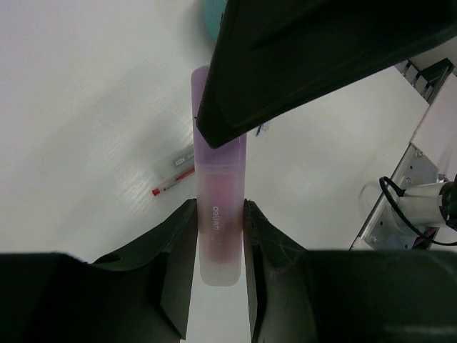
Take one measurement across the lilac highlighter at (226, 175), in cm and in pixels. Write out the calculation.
Physical size ≈ 2.2 cm
Edge pixels: (196, 177), (244, 174)
Apparent size = √((244 - 196)² + (177 - 174)²) = 48 px
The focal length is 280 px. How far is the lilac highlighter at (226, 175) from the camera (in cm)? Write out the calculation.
Distance from the camera = focal length × physical size / apparent size = 280 × 2.2 / 48 = 12.8 cm
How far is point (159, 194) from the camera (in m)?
0.353
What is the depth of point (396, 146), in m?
0.489
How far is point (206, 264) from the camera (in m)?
0.152
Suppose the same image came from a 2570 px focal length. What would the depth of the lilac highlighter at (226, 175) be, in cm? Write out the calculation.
Distance from the camera = focal length × physical size / apparent size = 2570 × 2.2 / 48 = 117.8 cm
